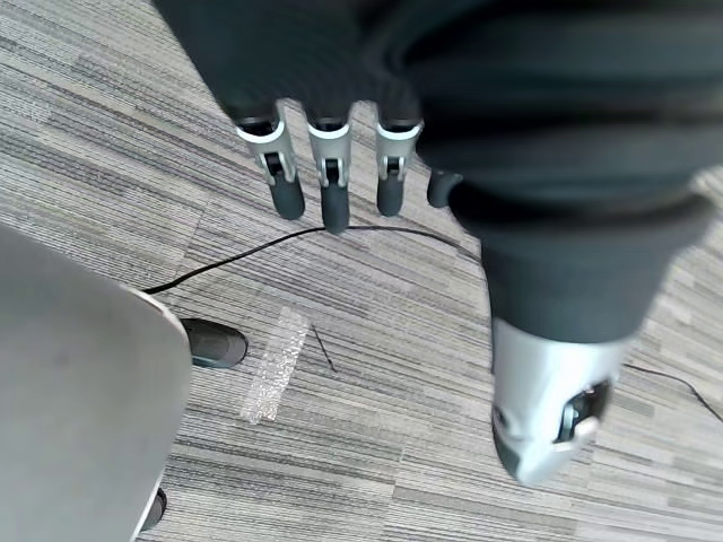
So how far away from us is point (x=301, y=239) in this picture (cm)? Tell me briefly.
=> In camera coordinates, point (x=301, y=239) has a depth of 61 cm.
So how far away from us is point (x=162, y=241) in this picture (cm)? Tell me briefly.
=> In camera coordinates, point (x=162, y=241) has a depth of 54 cm.
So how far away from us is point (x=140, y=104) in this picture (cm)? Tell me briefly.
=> In camera coordinates, point (x=140, y=104) has a depth of 55 cm.
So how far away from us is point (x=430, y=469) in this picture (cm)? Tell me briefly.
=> In camera coordinates, point (x=430, y=469) has a depth of 66 cm.
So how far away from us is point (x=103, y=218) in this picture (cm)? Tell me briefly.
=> In camera coordinates, point (x=103, y=218) has a depth of 52 cm.
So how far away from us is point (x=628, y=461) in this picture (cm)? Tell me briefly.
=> In camera coordinates, point (x=628, y=461) has a depth of 84 cm.
